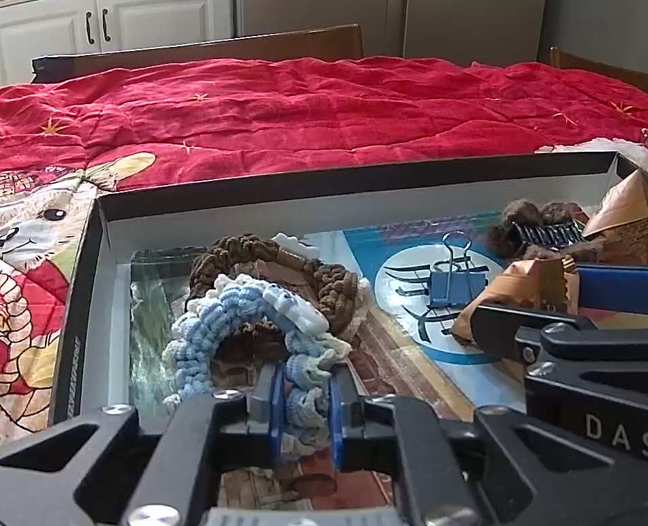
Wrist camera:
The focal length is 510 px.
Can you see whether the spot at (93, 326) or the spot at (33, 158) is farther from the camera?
spot at (33, 158)
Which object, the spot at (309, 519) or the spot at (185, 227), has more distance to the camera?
spot at (185, 227)
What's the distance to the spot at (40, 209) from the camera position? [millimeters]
275
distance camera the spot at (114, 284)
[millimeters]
216
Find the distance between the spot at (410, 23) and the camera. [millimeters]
1296
